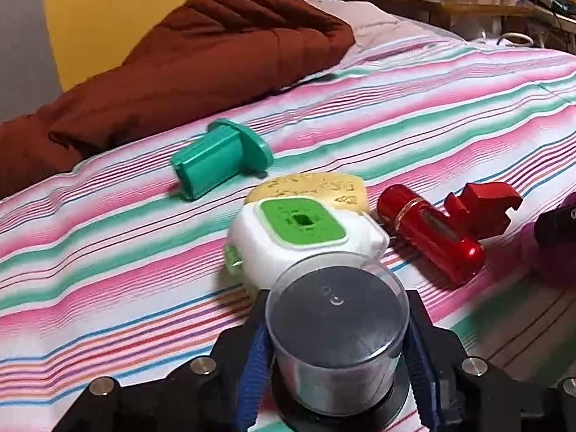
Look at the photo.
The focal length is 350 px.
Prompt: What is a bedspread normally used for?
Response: Covering a bed

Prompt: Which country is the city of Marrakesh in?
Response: Morocco

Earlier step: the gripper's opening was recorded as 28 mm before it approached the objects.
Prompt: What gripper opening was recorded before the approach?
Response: 28 mm

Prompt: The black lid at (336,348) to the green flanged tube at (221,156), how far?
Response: 18.5cm or so.

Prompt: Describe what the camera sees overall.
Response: Several small objects, including green, red, white and yellowish ones, lie on a striped cloth that looks like a bedspread. A clear, round container sits between the dark gripper fingers in the foreground. A reddish-brown bundle of fabric is behind the objects on the left.

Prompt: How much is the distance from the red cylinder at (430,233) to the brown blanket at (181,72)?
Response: Somewhere around 29.5cm.

